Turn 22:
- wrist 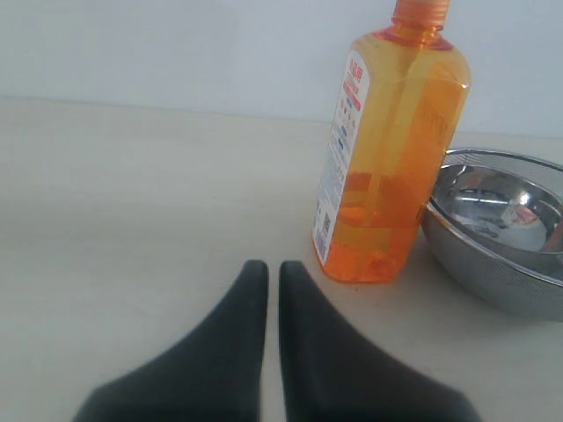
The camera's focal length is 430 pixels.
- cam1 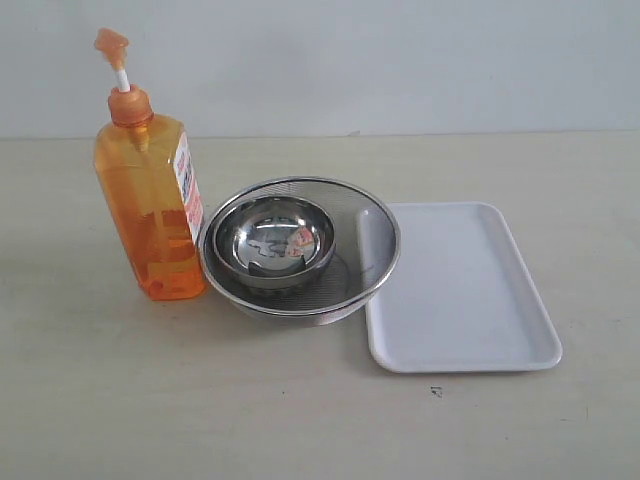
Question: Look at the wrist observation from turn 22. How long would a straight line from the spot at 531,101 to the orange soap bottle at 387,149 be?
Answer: 48.9 centimeters.

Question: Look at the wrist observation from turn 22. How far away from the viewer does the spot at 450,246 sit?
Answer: 34.8 centimeters.

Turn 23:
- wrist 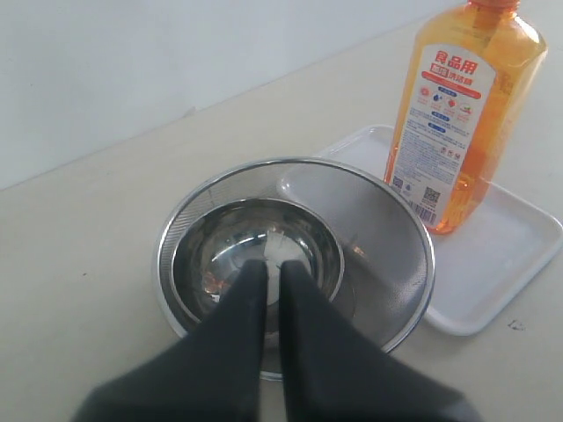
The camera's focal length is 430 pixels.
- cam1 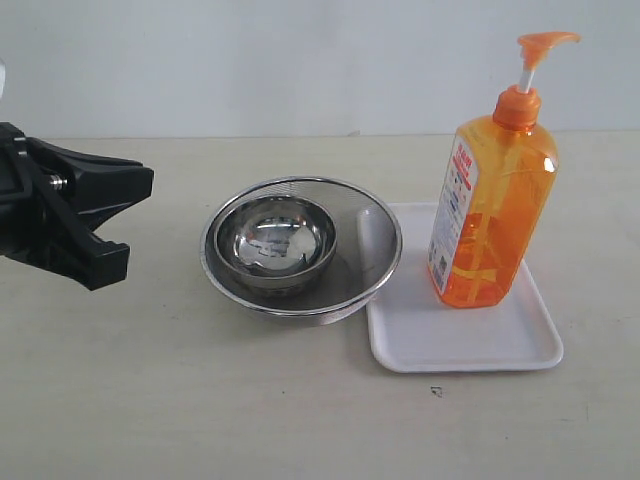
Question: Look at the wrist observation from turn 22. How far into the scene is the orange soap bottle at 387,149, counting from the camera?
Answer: 31.8 centimeters.

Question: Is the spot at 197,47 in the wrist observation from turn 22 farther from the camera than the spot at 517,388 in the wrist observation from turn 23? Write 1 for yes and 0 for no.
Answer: 1

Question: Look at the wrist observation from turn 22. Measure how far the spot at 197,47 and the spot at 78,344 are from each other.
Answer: 43.1 centimeters.

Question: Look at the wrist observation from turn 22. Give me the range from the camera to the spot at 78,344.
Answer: 30.2 centimeters.

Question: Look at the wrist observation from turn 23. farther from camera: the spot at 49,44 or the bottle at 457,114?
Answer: The spot at 49,44.

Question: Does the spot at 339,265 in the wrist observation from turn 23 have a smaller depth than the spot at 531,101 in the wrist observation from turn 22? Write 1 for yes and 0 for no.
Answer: 1

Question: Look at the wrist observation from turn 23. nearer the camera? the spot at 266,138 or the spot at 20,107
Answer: The spot at 20,107.

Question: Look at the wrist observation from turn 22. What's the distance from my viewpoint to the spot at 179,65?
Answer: 61.8 centimeters.

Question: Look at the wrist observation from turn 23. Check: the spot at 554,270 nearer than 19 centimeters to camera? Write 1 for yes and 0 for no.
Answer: 0

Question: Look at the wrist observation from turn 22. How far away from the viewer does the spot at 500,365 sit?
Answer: 32.8 centimeters.

